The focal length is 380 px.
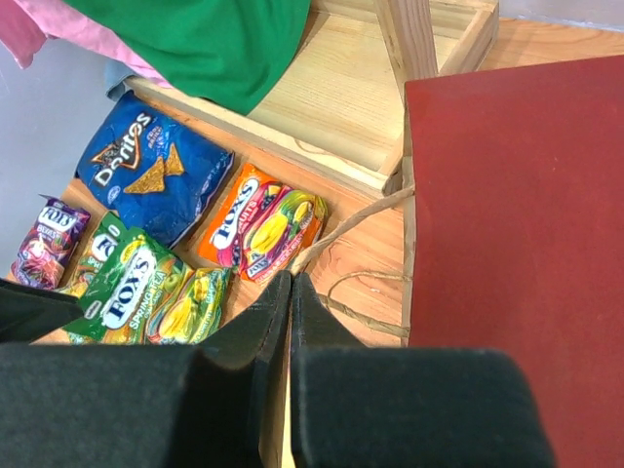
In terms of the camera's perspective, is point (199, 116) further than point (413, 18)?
Yes

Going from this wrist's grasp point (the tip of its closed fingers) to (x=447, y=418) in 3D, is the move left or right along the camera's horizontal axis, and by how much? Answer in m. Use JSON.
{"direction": "right", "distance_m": 0.017}

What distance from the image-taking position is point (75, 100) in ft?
2.174

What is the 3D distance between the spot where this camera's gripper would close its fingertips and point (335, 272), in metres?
0.273

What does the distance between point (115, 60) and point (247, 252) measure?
434 mm

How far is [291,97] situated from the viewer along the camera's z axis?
52.3 cm

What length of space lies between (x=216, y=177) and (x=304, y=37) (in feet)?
0.801

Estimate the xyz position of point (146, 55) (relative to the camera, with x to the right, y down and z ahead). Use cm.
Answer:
(-21.7, -23.5, 50.2)

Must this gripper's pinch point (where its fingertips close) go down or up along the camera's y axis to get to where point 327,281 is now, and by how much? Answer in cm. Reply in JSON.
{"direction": "down", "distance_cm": 3.5}

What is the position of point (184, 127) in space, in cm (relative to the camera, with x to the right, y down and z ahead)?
(-18.7, -15.6, 56.7)

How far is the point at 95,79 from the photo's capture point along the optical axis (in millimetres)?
672

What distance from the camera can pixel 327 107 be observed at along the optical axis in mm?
492

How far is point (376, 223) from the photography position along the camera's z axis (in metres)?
0.418

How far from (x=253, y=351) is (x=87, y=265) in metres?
0.567

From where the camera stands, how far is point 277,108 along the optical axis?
52.6 cm

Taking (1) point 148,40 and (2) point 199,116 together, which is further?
(2) point 199,116

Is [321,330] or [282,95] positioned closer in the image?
[321,330]

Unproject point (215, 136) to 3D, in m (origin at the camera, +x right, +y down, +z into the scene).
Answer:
(-0.138, -0.140, 0.560)

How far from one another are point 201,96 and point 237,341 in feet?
1.686

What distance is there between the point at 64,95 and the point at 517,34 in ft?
2.282

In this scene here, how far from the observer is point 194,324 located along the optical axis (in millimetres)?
427

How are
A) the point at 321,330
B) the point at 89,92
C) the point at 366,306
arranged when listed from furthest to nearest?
the point at 89,92 > the point at 366,306 > the point at 321,330

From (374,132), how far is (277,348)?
1.342 feet

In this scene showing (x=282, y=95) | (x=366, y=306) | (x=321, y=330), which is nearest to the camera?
(x=321, y=330)

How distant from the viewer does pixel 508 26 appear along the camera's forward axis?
43.3cm

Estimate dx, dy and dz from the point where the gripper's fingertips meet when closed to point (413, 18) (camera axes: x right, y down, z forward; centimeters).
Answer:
(9.2, -19.4, 15.9)

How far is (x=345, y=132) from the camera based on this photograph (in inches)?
18.40
